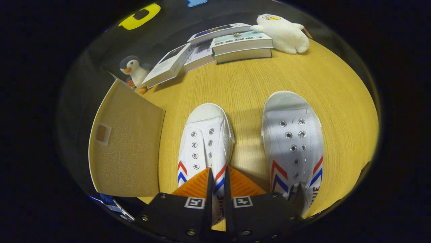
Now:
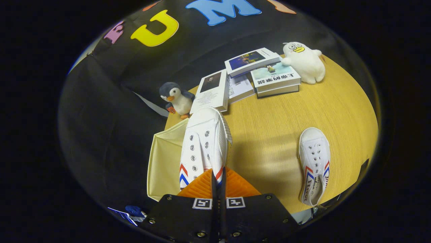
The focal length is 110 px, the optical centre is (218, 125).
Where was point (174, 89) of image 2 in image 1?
[132, 61]
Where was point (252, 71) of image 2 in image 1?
[215, 38]
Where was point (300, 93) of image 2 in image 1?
[274, 60]
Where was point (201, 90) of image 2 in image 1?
[160, 62]
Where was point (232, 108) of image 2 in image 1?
[185, 76]
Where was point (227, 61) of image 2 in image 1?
[195, 34]
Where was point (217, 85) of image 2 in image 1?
[176, 54]
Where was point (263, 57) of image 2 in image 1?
[232, 26]
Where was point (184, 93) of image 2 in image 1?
[143, 65]
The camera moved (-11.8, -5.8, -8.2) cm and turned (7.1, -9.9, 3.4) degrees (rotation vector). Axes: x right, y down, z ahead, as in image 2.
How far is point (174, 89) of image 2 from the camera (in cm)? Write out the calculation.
In image 1: (132, 61)
Lens distortion: too large to triangulate
Estimated depth ~ 45.4 cm
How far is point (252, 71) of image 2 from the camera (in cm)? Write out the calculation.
In image 1: (215, 38)
Lens distortion: too large to triangulate
Estimated depth ~ 38.5 cm
